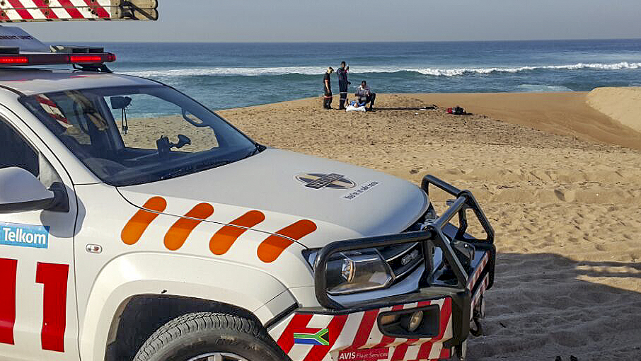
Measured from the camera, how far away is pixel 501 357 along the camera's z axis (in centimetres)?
444

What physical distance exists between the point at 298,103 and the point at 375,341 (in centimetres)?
2109

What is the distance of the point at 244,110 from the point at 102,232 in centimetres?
1998

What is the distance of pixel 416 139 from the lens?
15931mm

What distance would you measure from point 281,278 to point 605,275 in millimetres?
3853

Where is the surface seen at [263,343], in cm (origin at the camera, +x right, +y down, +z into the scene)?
(-25, 71, 309)

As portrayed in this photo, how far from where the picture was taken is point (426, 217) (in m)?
3.98

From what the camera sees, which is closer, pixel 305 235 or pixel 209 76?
pixel 305 235

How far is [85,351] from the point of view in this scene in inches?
133

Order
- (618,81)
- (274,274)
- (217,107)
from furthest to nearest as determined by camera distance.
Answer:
1. (618,81)
2. (217,107)
3. (274,274)

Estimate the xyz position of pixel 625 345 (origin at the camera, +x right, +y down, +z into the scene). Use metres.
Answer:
(2.00, 1.08, 4.56)

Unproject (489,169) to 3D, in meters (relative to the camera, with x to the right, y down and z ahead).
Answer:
(2.47, -0.16, 10.25)

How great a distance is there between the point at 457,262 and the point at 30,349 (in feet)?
6.93

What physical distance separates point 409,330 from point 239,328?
0.78m

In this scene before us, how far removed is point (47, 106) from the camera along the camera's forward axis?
376 cm

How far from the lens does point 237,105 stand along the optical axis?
3171cm

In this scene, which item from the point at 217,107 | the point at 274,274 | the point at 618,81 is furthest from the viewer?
the point at 618,81

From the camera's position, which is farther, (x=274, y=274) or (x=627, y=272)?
(x=627, y=272)

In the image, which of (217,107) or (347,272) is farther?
(217,107)

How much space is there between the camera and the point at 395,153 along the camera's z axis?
1272 centimetres

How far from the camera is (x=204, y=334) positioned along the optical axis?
3.13 m

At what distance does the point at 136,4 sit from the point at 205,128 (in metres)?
0.96

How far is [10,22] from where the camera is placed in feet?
15.5
